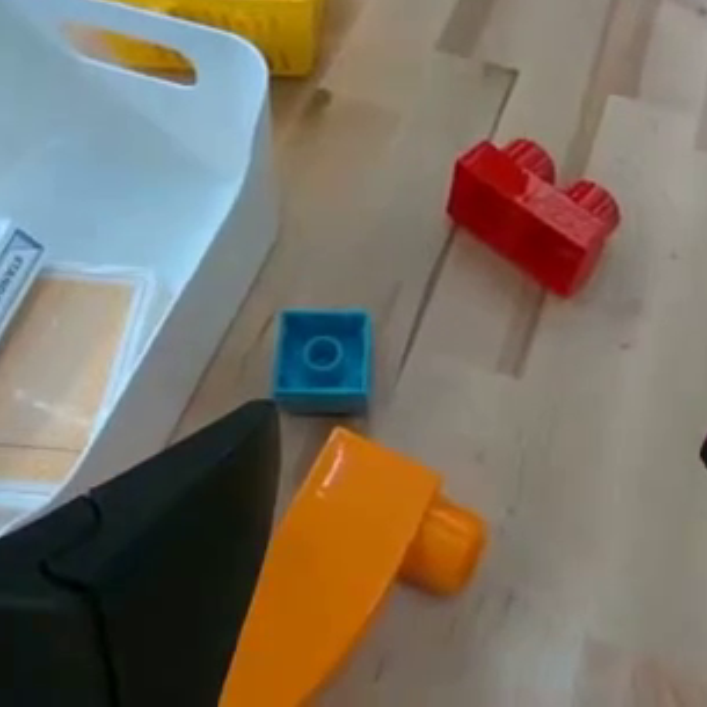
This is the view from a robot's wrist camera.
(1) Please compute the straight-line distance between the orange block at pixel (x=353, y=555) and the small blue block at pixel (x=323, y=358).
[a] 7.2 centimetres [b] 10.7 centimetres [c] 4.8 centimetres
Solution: [a]
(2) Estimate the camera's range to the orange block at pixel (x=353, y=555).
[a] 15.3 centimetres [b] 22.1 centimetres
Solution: [b]
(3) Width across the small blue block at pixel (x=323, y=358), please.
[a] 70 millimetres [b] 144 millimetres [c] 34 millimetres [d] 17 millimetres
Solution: [c]
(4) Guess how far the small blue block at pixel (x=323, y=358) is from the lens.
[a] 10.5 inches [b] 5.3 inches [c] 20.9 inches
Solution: [a]
